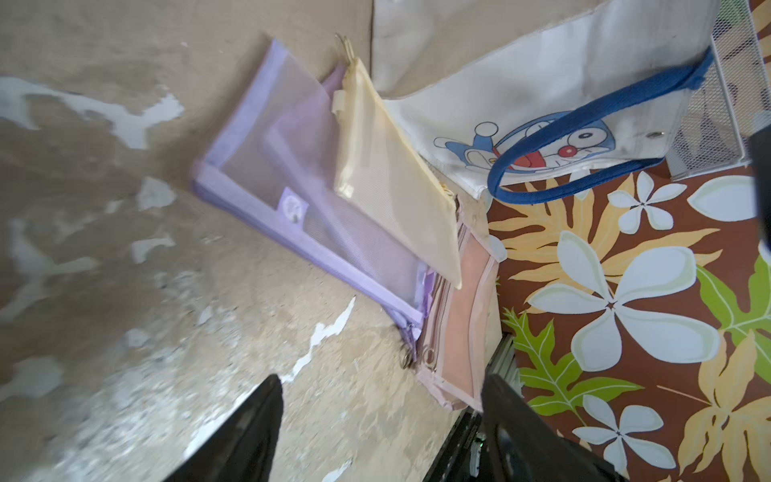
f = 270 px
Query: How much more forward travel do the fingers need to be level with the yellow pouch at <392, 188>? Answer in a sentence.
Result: Along the gripper's pointing direction, the yellow pouch at <392, 188> lies ahead of the fingertips by 163 millimetres.
